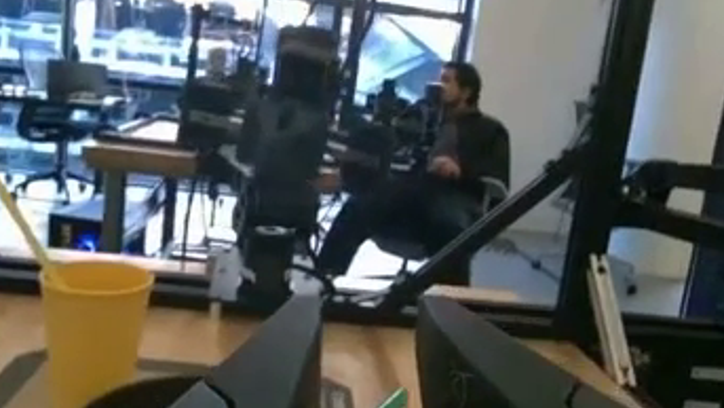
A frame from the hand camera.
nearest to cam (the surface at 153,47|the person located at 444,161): The person located at 444,161
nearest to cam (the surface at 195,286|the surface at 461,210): The surface at 195,286
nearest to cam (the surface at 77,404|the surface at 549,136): The surface at 77,404
